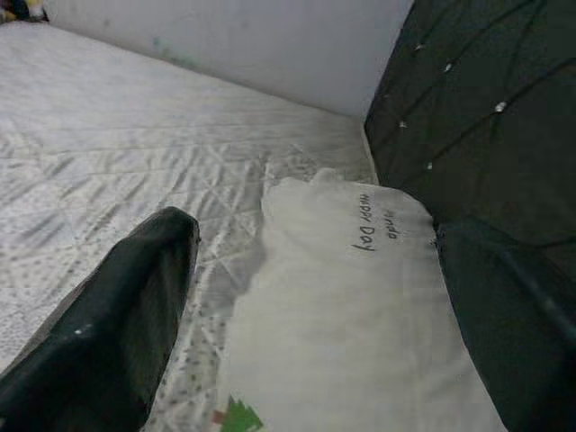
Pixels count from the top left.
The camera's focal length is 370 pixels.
Which would the camera see as farther away: the point at <109, 93> or the point at <202, 266>? Format: JSON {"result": "point at <109, 93>"}
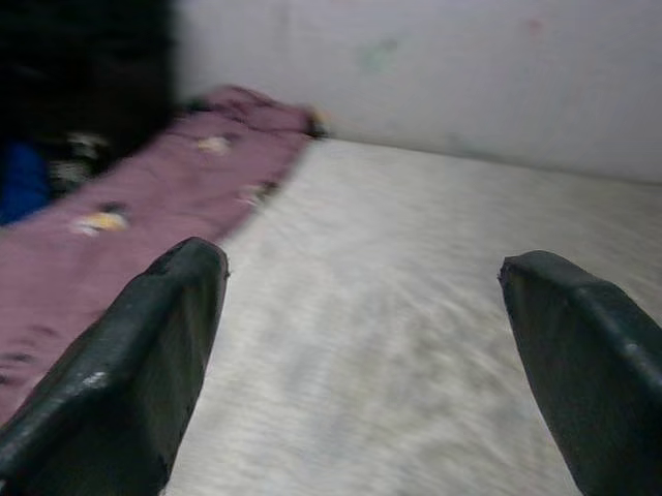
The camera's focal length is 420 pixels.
Which would the camera see as farther away: the point at <57, 321> or the point at <494, 471>? Format: JSON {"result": "point at <57, 321>"}
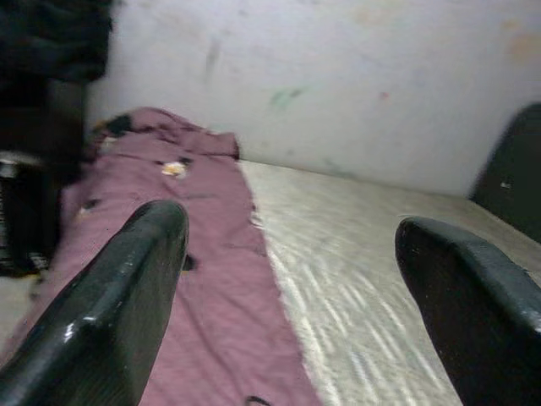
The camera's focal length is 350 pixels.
Which would the camera see as farther away: the point at <446, 267> or the point at <113, 172>? Format: JSON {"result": "point at <113, 172>"}
